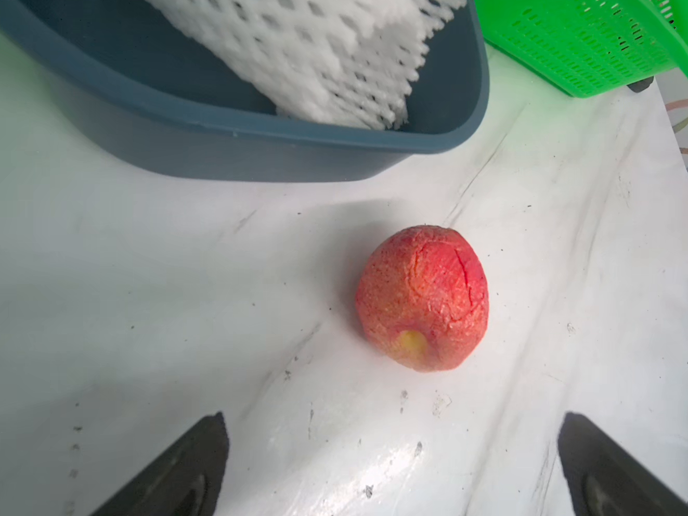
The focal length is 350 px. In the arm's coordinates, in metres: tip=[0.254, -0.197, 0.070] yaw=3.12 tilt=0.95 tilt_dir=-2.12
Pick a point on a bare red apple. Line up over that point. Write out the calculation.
Bare red apple: at (420, 298)
Going straight down, the gripper lands at: (311, 411)
Error right in the image ≈ 0.014 m
Error up in the image ≈ 0.036 m
Image right, in the arm's axes = (cos(yaw), sin(yaw)) = (cos(3.12), sin(3.12)) = (-1.000, 0.022)
Image up, in the arm's axes = (-sin(yaw), cos(yaw)) = (-0.022, -1.000)
Move = error right × image right + error up × image up = 0.014 × (-1.000, 0.022) + 0.036 × (-0.022, -1.000) = (-0.015, -0.036) m
Target = tip + move = (0.254, -0.197) + (-0.015, -0.036) = (0.239, -0.233) m
Length of the move = √((-0.015)² + (-0.036)²) = 0.039 m
Lined up before moving (within 0.02 m)? 0.039 ≥ 0.02, so no
